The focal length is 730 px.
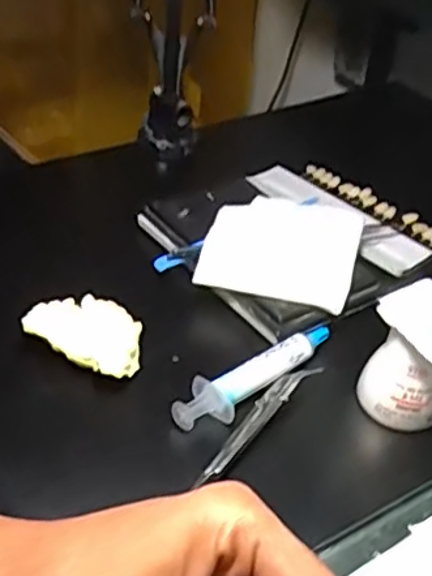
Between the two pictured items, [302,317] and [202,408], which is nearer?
[202,408]

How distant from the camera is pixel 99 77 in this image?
2.946 feet

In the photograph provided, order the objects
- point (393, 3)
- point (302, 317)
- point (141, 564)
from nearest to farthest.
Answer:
1. point (141, 564)
2. point (302, 317)
3. point (393, 3)

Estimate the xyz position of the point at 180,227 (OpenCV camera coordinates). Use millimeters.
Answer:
(-24, -41, 517)

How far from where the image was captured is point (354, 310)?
18.23 inches

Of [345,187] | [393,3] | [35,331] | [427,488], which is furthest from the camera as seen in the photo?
[393,3]

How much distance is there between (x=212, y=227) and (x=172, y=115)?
14.4 cm

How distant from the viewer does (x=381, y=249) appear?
53.0 cm

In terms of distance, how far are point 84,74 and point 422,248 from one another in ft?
1.667

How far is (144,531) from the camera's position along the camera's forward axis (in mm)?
222

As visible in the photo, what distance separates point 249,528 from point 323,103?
577 mm

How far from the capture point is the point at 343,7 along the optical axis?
0.754 meters

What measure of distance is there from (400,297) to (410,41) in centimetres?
45.0

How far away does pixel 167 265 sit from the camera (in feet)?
1.520

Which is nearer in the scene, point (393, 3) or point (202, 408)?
point (202, 408)

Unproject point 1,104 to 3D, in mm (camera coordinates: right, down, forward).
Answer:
(-251, -212, 906)

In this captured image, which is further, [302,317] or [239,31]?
[239,31]

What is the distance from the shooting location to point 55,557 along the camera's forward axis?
216 mm

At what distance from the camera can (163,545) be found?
217 millimetres

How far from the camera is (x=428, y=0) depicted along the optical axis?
0.721 metres

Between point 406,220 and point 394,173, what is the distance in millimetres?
170

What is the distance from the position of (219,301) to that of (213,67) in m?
0.454

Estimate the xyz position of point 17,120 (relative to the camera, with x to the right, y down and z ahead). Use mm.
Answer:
(-239, -199, 927)
